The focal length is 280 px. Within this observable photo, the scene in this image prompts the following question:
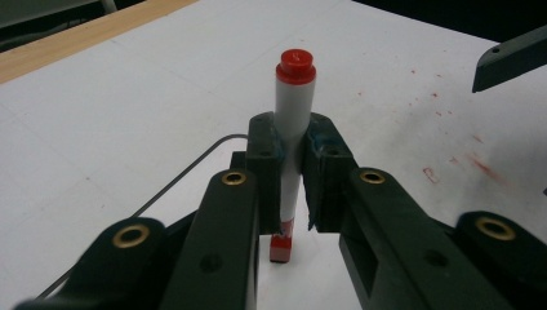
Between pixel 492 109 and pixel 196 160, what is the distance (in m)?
0.27

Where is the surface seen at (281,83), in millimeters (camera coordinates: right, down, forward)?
(3, -22, 87)

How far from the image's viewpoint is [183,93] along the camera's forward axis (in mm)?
254

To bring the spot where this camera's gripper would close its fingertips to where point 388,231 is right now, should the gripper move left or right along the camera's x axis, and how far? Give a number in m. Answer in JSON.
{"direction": "right", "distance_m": 0.019}

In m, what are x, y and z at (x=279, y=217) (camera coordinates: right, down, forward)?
(0.002, 0.019, 0.086)

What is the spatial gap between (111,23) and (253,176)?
1.310 feet

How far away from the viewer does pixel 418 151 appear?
220 mm

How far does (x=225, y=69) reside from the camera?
0.923 ft

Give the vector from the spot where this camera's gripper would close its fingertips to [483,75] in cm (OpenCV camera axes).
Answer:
(10.4, -3.7, 3.7)

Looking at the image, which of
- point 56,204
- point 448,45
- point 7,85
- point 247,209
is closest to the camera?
point 247,209

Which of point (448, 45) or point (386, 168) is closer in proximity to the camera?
point (386, 168)

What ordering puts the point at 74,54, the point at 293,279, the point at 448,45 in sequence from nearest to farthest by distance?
the point at 293,279 < the point at 74,54 < the point at 448,45

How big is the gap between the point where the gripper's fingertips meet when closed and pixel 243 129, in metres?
0.12

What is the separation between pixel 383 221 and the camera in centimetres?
6.1

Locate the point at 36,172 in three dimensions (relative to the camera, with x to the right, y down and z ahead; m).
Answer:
(-0.164, 0.012, 0.192)

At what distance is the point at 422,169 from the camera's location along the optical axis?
0.21 m

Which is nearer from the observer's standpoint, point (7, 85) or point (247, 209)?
point (247, 209)

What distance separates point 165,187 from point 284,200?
0.342 feet

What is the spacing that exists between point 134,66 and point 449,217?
301 mm

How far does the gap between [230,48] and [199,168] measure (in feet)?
0.56

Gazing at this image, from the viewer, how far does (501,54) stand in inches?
5.44

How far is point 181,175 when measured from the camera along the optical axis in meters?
0.19

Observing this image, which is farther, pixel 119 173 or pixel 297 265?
pixel 119 173

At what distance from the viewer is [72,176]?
192 millimetres

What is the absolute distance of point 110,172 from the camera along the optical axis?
19.5cm

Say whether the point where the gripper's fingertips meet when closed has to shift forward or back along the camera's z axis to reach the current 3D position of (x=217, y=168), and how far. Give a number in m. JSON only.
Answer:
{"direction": "forward", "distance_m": 0.089}

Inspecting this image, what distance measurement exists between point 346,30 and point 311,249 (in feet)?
0.94
